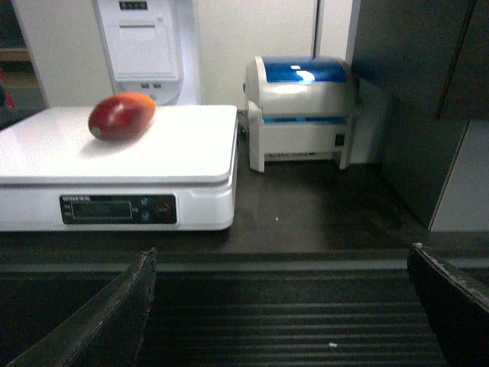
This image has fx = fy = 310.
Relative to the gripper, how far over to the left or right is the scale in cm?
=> 11.4 left
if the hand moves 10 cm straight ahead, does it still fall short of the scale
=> Yes
